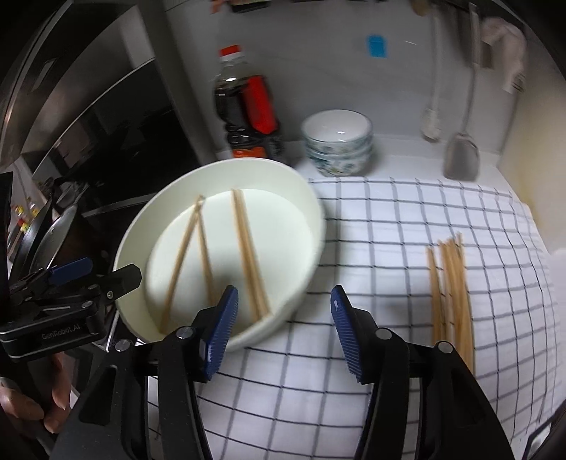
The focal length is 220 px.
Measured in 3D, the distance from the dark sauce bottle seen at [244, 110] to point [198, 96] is 15.6 cm.
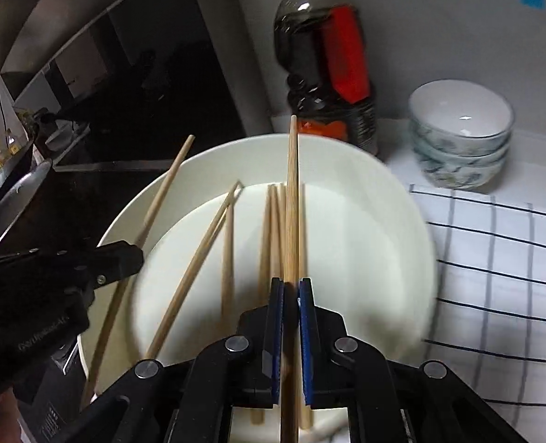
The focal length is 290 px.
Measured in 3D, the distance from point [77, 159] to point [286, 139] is 76.7 cm.
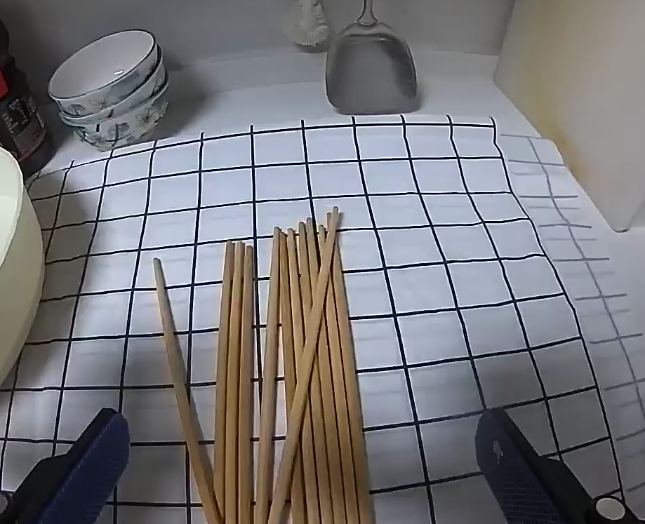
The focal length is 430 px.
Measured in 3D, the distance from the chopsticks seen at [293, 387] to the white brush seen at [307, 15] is 37.2 cm.
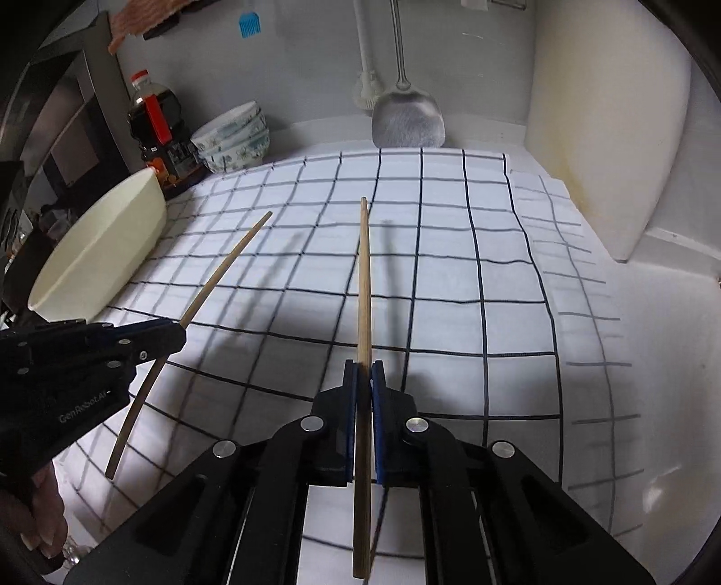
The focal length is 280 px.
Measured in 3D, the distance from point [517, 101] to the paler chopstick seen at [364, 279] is 40.0 cm.
